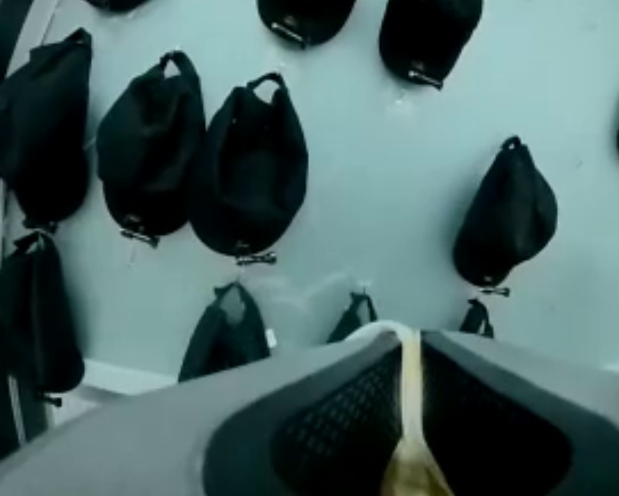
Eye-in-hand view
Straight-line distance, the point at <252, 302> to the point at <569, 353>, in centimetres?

67.8 cm.

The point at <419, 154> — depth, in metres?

0.520 m.

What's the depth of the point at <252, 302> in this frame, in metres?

0.543 m.

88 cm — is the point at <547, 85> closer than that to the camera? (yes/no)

Yes.

